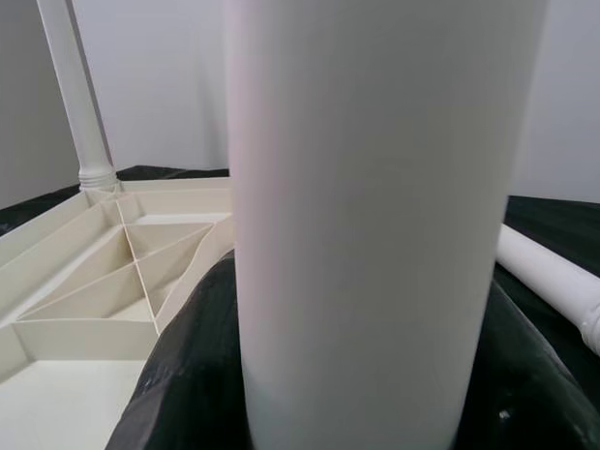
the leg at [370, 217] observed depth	5.3 cm
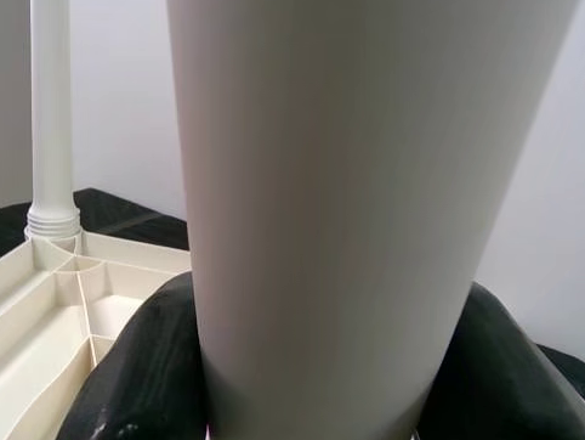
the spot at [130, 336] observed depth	6.4 cm
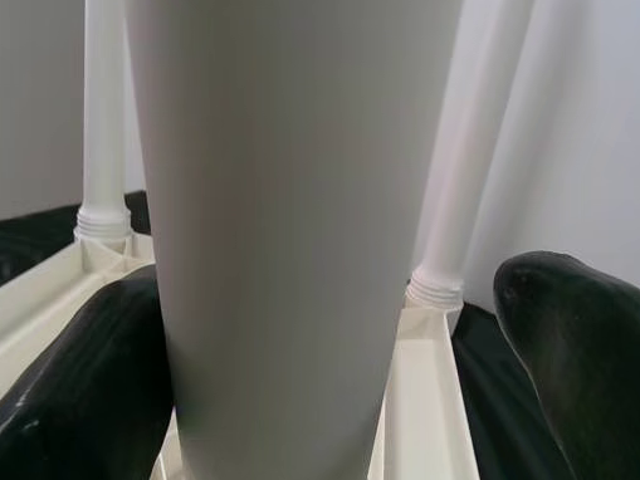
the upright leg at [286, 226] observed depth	5.6 cm
